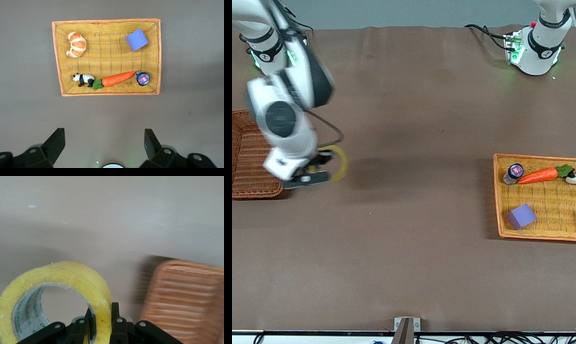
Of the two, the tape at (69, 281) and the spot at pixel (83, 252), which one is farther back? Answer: spot at pixel (83, 252)
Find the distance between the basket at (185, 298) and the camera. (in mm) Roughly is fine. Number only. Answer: 362
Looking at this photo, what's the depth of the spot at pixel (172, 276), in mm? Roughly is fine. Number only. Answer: 338
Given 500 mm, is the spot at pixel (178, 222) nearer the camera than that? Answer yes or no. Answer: Yes
